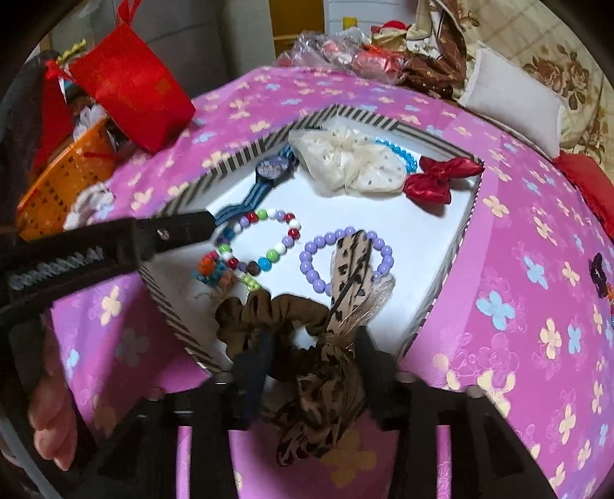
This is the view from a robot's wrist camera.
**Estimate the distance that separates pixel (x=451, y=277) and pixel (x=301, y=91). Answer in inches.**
20.6 inches

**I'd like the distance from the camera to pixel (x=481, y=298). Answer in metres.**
0.161 metres

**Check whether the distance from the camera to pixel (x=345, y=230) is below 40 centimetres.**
Yes

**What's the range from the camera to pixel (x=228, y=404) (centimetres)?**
6.6 centimetres

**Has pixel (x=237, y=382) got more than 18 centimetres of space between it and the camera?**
No

